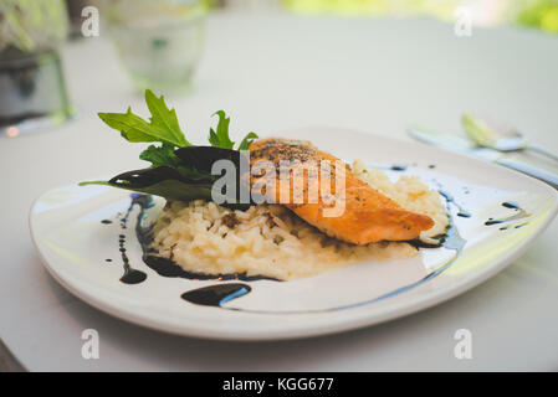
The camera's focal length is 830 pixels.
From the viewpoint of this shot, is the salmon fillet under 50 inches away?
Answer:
yes
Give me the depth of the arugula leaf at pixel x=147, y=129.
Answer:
22.4 inches
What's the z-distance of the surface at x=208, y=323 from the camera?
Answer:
17.2 inches
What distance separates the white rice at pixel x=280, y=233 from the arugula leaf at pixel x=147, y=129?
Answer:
4.8 inches
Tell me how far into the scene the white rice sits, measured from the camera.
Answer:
20.6 inches
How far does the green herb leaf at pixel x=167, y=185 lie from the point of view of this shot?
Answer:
21.5 inches
